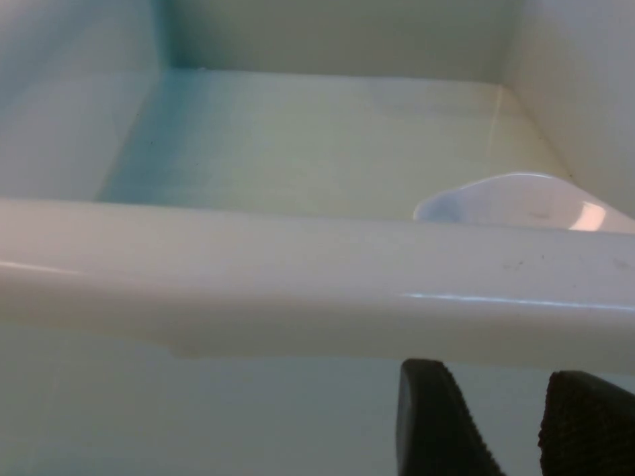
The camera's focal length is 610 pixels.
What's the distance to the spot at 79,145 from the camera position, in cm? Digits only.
35.0
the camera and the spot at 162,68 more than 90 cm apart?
No.
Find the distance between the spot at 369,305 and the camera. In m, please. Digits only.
0.114
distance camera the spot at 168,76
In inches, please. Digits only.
20.9
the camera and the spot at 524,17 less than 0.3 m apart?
No.
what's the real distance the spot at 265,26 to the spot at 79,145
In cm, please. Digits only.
23.8
